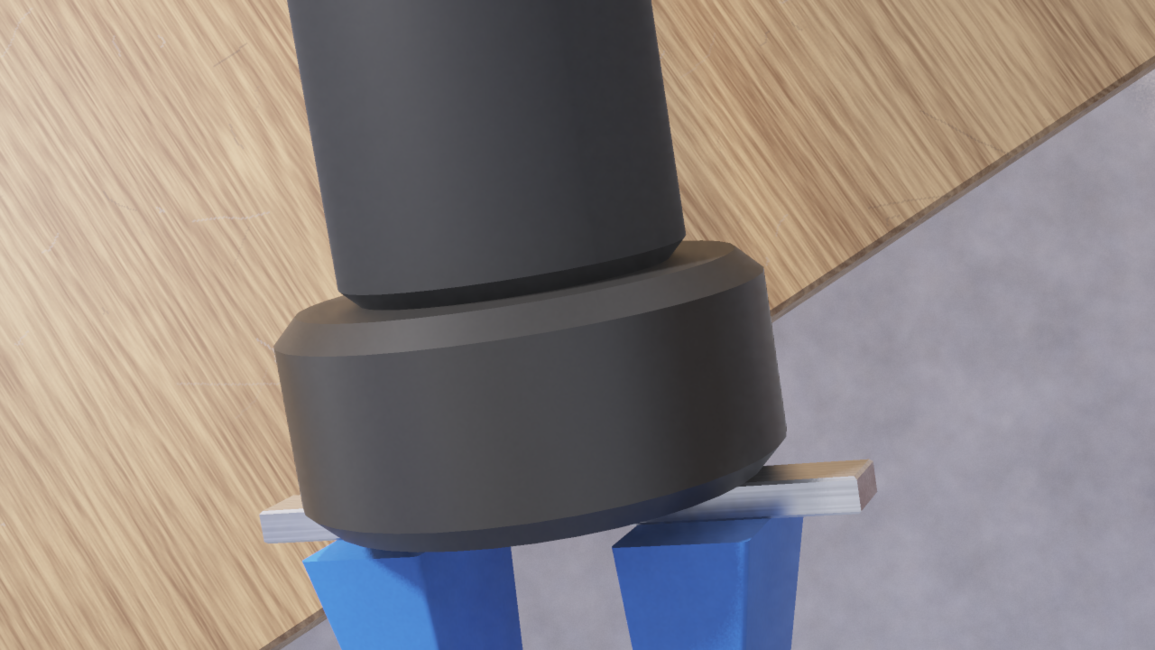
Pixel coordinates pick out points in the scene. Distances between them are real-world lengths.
Distance from the spot at (36, 384) to the spot at (1094, 343)? Answer in a sentence.
That's roughly 0.929 metres.
Depth of the spot at (762, 291) from the viewer? Answer in a sentence.
That's 0.279 metres.
Give me the depth of the spot at (28, 604). Tell me briefly.
Looks like 0.578 metres.
